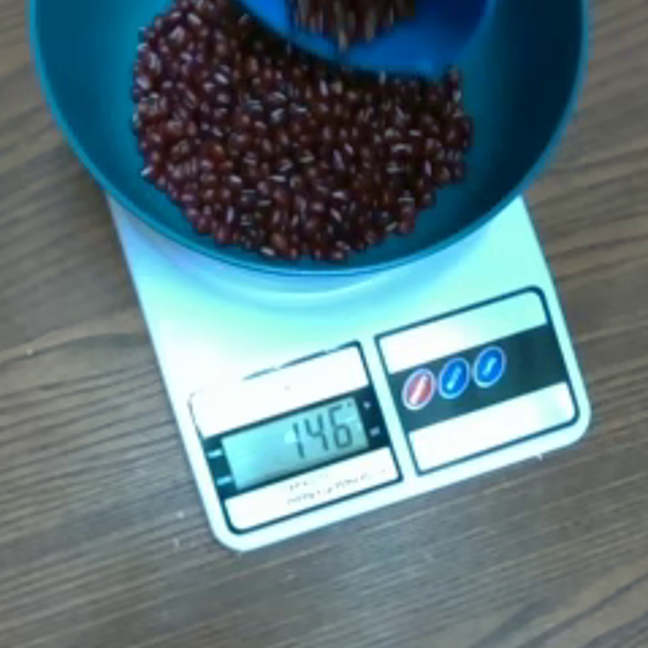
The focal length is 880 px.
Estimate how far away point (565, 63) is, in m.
0.278
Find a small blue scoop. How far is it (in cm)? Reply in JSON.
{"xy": [416, 50], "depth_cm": 31.7}
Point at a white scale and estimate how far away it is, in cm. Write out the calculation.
Position in the image: (372, 386)
Edges: (167, 381), (545, 265)
Apparent size = √((545 − 167)² + (381 − 265)²) = 395 px
Actual size ≈ 15.2 cm
Depth = focal length × actual size ÷ apparent size = 880 × 15.2 ÷ 395 = 33.9 cm
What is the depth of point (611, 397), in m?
0.361
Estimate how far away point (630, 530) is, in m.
0.355
